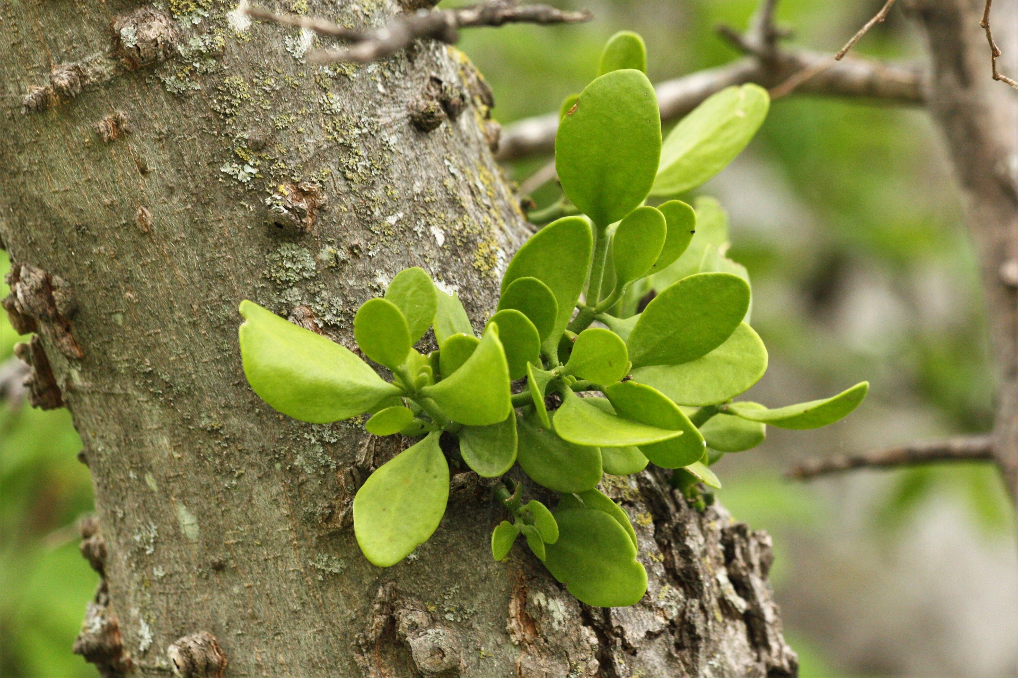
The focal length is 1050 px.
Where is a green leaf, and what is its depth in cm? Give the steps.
Pixel: (306, 370)
Edge pixels: (239, 334), (374, 405)
Size in pixels = √((374 - 239)² + (405 - 334)²) = 153 px
Physical size ≈ 3.1 cm
Distance from the camera = focal length · physical size / size in pixels = 1050 · 3.1 / 153 = 21.3 cm
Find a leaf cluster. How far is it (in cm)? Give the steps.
Pixel: (561, 349)
Edge pixels: (357, 527), (764, 110)
Size in pixels = √((764 - 357)² + (527 - 110)²) = 583 px
Physical size ≈ 12.8 cm
Distance from the camera = focal length · physical size / size in pixels = 1050 · 12.8 / 583 = 23.1 cm
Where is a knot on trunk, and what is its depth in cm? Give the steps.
Pixel: (406, 635)
Edge pixels: (369, 624), (462, 665)
Size in pixels = √((462 - 369)² + (665 - 624)²) = 102 px
Physical size ≈ 2.3 cm
Distance from the camera = focal length · physical size / size in pixels = 1050 · 2.3 / 102 = 23.7 cm
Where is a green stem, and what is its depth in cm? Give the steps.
Pixel: (598, 265)
Edge pixels: (591, 305), (604, 226)
Size in pixels = √((604 - 591)² + (305 - 226)²) = 80 px
Physical size ≈ 1.9 cm
Distance from the camera = focal length · physical size / size in pixels = 1050 · 1.9 / 80 = 24.9 cm
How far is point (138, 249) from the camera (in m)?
0.240
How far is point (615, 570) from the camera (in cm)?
23.3
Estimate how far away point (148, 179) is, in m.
0.238
